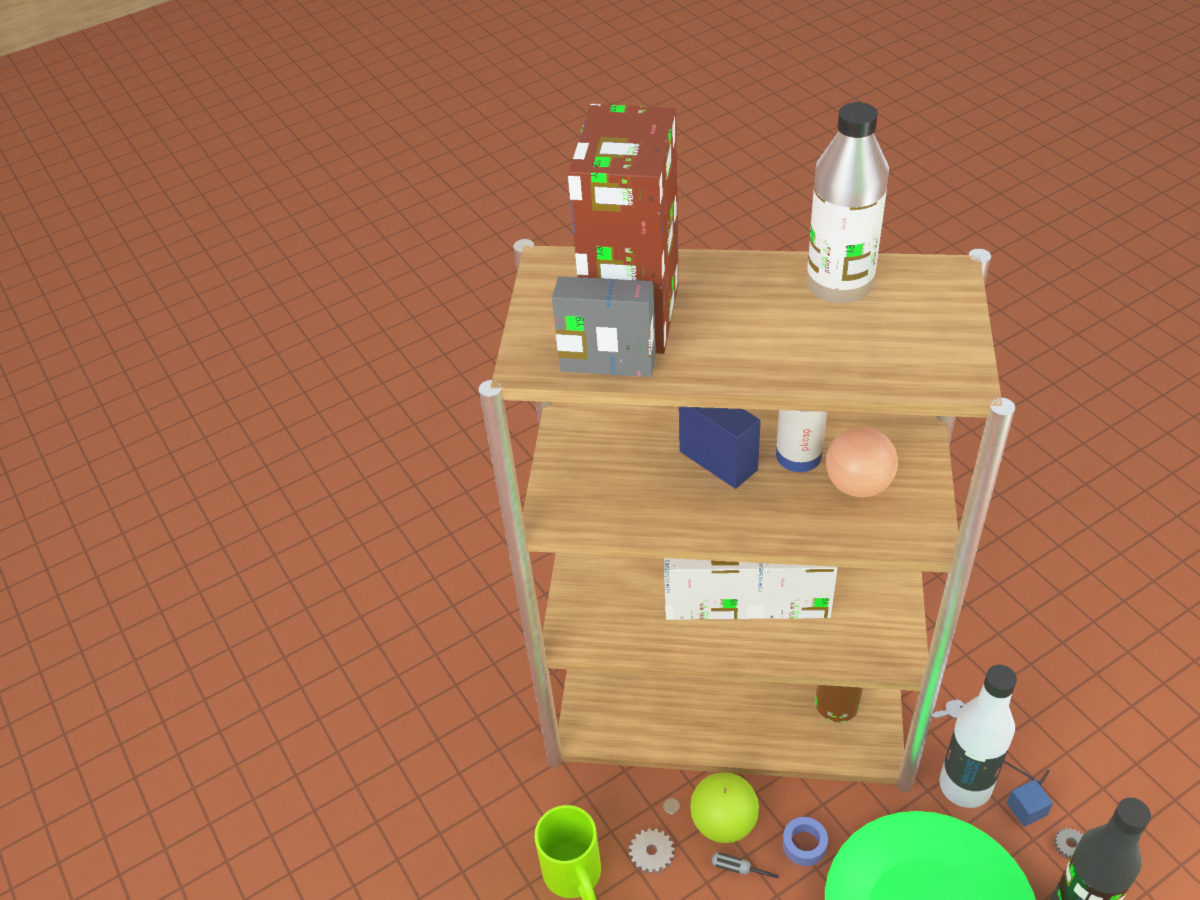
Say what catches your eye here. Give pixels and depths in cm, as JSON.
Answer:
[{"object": "box", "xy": [605, 326], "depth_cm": 99.0}, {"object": "block", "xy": [1029, 803], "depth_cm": 138.9}]

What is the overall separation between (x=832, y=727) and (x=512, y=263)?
1.015m

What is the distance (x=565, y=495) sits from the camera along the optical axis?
1.216 m

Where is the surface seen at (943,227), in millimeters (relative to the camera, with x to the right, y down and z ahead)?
(590, -382, 2132)

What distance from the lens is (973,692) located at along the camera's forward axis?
1524mm

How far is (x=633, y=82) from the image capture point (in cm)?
249.9

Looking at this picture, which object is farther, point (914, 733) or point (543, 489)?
point (914, 733)

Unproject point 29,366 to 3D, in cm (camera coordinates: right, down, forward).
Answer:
(-93.2, -13.6, 202.9)

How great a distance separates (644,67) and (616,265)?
66.20 inches

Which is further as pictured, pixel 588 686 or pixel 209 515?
pixel 209 515

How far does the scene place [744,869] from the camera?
1.376 metres

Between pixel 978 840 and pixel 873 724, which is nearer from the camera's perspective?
pixel 978 840

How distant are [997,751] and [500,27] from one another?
1937 mm

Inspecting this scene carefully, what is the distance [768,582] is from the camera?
51.25 inches

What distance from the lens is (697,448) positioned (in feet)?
3.989

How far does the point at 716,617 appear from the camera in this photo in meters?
1.352

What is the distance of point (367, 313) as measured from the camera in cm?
206.9

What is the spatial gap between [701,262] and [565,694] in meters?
0.646
